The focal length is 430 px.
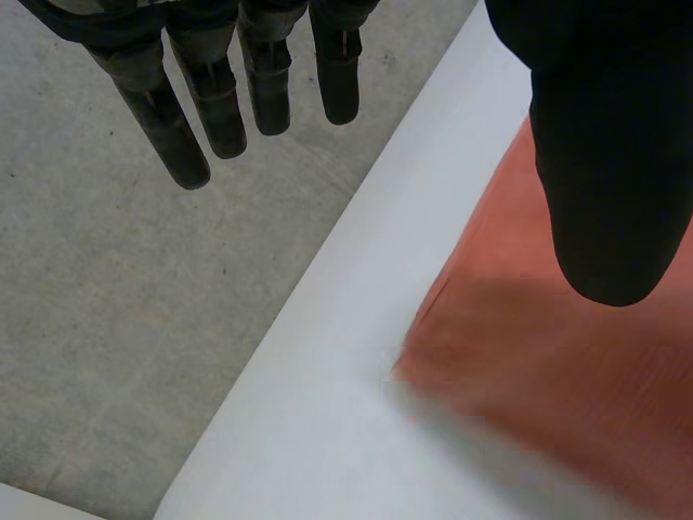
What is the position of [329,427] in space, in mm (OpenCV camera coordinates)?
(-14, 128, 330)

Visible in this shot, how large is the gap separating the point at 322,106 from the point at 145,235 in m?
0.316

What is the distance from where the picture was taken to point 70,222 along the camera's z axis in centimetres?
53.5

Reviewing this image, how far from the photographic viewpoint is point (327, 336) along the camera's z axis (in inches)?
17.00

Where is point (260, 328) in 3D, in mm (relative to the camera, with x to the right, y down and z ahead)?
(-129, 96, 628)

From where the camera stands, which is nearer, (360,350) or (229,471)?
(360,350)

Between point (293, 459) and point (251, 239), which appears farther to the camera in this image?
point (251, 239)

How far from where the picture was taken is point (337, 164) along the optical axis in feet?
2.159

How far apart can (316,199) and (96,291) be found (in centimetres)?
32.6

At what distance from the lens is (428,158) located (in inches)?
19.03

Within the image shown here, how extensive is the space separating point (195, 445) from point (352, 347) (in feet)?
1.198

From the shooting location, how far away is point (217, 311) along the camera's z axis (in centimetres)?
60.6

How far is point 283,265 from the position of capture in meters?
0.636

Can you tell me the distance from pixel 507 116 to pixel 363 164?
1.039 feet

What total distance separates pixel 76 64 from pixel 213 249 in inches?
11.19

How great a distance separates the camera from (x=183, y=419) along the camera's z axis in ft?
1.959

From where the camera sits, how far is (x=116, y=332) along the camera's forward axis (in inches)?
22.07

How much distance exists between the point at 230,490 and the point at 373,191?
398 mm

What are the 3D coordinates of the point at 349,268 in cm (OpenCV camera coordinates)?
(0.2, 0.5, 49.4)

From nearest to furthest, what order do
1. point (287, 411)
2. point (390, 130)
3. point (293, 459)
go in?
point (293, 459) < point (287, 411) < point (390, 130)

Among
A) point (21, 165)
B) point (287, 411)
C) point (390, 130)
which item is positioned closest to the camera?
point (287, 411)

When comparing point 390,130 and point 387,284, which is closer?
point 387,284

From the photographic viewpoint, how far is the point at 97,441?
55.9 cm
